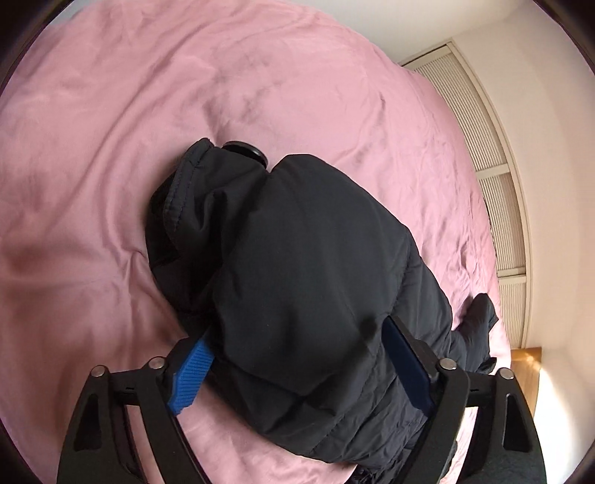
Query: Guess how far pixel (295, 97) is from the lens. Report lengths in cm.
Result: Somewhere near 16.4 centimetres.
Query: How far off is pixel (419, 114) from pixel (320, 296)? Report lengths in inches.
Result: Best guess: 20.8 inches.
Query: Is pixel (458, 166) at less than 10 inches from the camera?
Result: nope
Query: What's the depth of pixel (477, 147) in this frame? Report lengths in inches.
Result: About 35.4 inches from the camera.
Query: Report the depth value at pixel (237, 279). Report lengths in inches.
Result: Depth: 3.3 inches.
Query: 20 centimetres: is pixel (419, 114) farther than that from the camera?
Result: yep
